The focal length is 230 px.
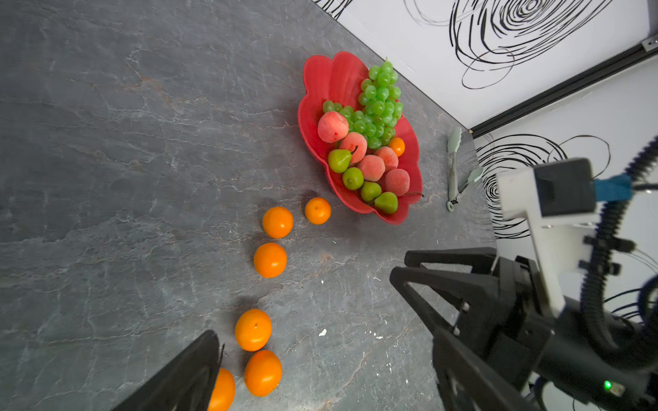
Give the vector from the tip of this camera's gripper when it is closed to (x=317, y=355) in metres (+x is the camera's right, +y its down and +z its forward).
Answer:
(-0.011, 0.106, 0.165)

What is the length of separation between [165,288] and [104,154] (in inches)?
4.57

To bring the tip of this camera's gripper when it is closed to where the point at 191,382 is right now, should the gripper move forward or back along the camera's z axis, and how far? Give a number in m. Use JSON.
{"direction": "back", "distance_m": 0.020}

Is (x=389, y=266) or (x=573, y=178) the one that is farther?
(x=389, y=266)

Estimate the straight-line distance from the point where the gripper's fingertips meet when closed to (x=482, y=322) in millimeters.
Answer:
124

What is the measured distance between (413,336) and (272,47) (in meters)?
0.47

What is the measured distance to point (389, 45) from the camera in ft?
1.79

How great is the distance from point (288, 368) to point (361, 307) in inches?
4.76

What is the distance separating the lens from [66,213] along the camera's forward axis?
17.0 cm

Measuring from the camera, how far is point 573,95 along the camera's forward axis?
2.113 ft

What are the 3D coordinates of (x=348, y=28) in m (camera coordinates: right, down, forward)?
(0.048, -0.370, 0.506)

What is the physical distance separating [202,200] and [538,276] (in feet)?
0.97

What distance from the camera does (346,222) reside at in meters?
0.34

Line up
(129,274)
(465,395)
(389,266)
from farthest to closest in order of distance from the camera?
(389,266)
(129,274)
(465,395)

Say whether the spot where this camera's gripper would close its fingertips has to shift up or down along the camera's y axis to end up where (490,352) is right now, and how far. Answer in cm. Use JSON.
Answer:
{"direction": "down", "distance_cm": 3.9}

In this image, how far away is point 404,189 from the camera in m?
0.36

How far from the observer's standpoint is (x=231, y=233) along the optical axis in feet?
0.78

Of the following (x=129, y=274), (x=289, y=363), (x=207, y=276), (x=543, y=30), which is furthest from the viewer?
(x=543, y=30)

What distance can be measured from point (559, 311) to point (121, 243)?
316 mm

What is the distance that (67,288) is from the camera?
0.16 metres

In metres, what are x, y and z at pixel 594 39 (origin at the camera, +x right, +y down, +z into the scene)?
(0.628, -0.368, 0.537)

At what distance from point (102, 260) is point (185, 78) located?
0.18 meters

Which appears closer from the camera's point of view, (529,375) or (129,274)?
(529,375)

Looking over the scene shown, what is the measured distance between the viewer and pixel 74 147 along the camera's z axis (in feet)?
0.59

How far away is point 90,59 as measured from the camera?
0.20 meters

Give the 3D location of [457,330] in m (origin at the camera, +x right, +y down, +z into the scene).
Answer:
(0.097, 0.085, 0.169)

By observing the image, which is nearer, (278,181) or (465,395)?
(465,395)
